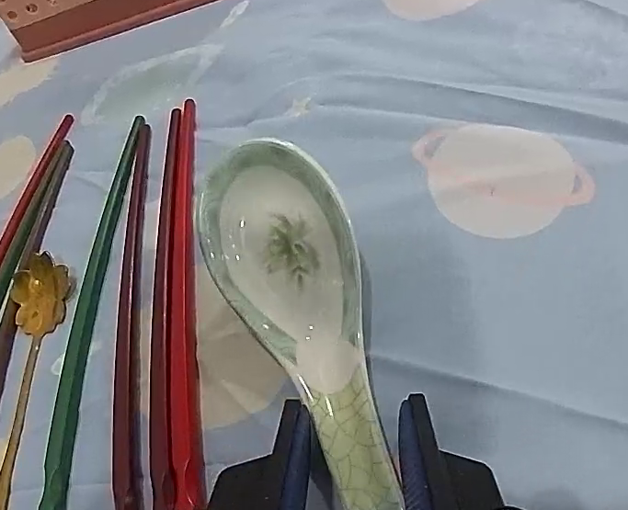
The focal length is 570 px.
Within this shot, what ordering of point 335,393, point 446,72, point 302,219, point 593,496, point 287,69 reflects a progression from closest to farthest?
point 593,496 < point 335,393 < point 302,219 < point 446,72 < point 287,69

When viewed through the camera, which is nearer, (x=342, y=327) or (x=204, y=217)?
(x=342, y=327)

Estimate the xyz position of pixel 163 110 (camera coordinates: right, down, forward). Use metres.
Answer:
(-0.061, -0.058, 0.220)

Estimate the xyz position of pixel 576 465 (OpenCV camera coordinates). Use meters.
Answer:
(0.055, 0.044, 0.105)

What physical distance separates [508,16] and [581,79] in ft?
0.15

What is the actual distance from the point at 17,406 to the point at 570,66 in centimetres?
21.1

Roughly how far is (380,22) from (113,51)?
142 mm

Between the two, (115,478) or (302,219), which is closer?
(115,478)

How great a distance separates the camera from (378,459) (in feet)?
0.38

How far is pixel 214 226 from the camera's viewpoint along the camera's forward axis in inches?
6.28

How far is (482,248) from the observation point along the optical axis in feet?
0.46

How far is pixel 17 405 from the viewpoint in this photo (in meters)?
0.16

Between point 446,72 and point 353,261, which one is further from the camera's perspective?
point 446,72

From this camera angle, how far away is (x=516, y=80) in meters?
0.17

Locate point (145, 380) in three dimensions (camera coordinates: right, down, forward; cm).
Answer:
(-4.7, 3.4, 15.0)

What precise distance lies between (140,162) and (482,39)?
13.1cm

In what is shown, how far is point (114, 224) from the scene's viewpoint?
0.622 feet

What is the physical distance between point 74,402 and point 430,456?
0.11 m

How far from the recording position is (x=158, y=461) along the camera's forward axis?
0.431 ft

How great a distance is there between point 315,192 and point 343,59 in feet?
0.24

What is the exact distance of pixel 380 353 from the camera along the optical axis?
0.13 meters

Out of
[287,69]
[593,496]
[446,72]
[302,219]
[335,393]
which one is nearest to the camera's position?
[593,496]

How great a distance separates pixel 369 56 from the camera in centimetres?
19.9
